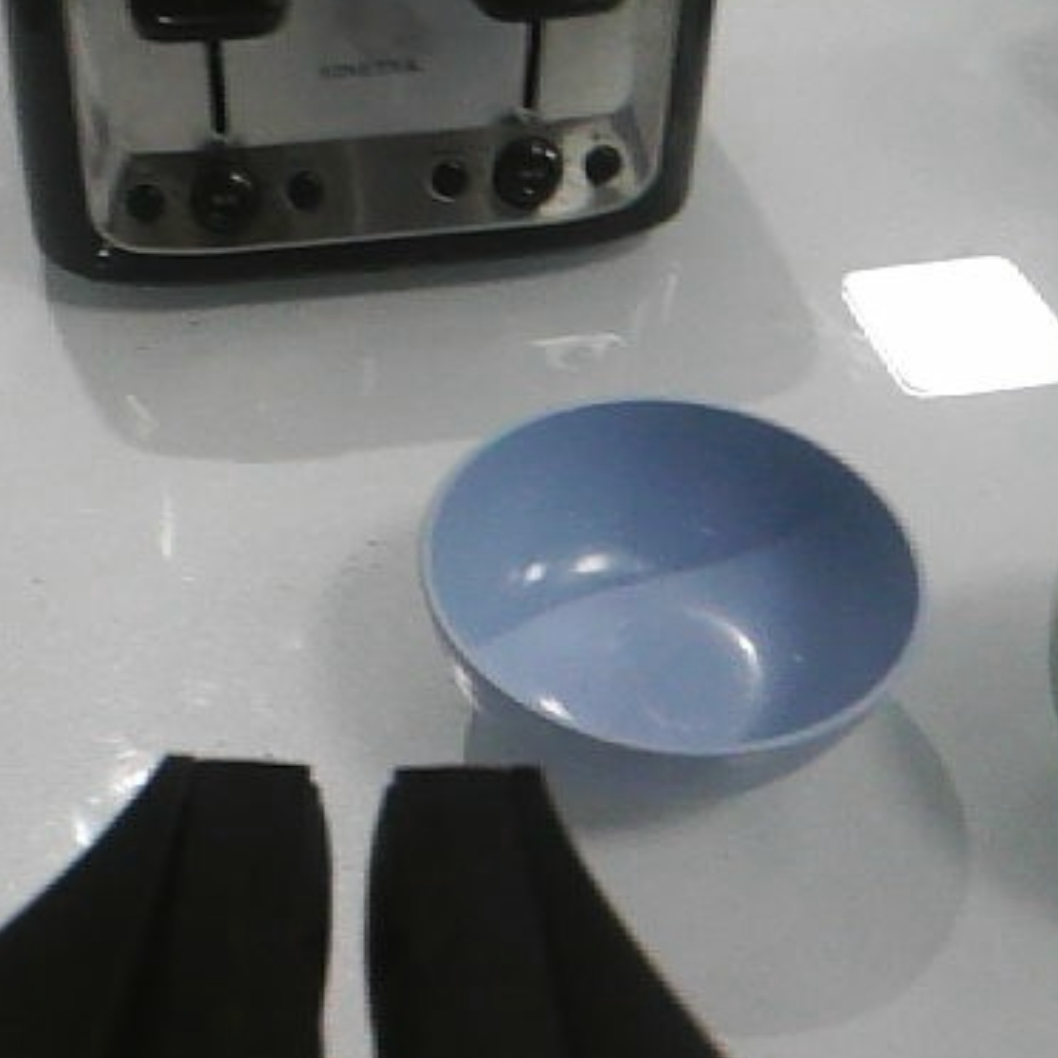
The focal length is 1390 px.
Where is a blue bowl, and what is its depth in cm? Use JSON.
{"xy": [664, 573], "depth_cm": 43.8}
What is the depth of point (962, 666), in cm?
42.2
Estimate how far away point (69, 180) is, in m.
0.520
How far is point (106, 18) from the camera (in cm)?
47.8
